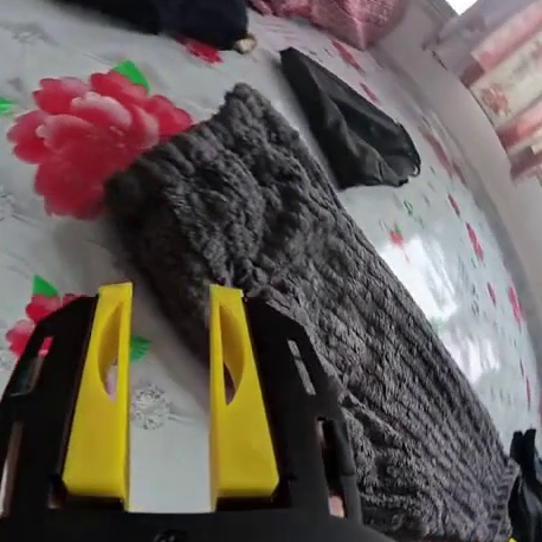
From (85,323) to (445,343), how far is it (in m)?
0.668

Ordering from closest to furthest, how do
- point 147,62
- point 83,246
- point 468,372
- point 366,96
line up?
point 83,246
point 147,62
point 468,372
point 366,96

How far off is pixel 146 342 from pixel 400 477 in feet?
0.964

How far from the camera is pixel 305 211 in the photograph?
31.3 centimetres

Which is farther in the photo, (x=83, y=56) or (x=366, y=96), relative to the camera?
(x=366, y=96)

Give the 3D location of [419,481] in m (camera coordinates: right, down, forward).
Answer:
(0.172, 0.216, 0.305)

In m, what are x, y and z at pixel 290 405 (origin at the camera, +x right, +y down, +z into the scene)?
(0.006, 0.033, 0.080)

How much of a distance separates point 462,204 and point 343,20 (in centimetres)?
75.8

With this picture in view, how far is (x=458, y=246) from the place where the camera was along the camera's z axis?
91.8 cm

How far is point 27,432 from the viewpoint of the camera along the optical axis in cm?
5.5

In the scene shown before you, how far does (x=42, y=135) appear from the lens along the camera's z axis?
0.226 meters

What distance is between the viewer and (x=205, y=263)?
0.226 meters

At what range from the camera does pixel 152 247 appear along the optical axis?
8.80 inches

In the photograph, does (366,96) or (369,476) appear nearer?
(369,476)

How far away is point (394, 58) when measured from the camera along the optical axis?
145.6 cm

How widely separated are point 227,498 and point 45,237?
22.3 cm

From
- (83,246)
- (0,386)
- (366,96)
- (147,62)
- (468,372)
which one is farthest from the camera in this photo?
(366,96)

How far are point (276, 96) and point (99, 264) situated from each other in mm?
434

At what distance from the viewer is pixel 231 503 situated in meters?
0.059

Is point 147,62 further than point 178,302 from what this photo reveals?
Yes

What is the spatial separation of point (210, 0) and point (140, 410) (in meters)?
0.523

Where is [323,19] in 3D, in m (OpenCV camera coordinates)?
(0.217, -0.798, 0.918)

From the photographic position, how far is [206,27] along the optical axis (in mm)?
414
